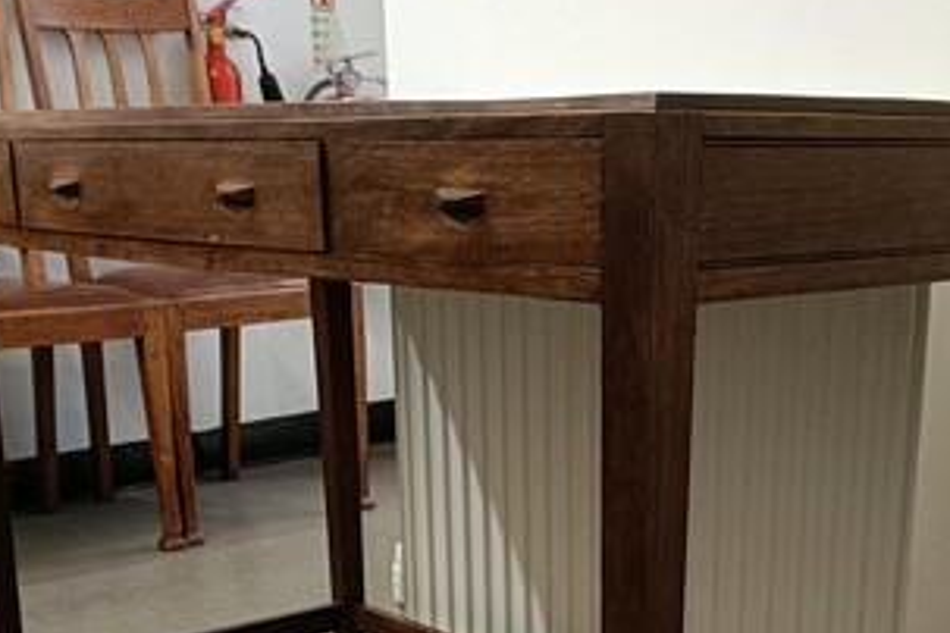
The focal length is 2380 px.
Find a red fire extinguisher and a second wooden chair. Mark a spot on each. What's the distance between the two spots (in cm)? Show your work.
Red fire extinguisher: at (217, 57), depth ≈ 426.6 cm
Second wooden chair: at (148, 73), depth ≈ 408.4 cm
Difference in the image plane ≈ 11.5 cm
Depth difference = 426.6 − 408.4 = 18.2 cm
Total distance = √(difference in the image plane² + depth difference²) = √(11.5² + 18.2²) = 21.5 cm
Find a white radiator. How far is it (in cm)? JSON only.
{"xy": [766, 524], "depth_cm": 227.8}
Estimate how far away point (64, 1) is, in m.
3.97
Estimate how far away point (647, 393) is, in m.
1.60
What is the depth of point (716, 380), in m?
2.30
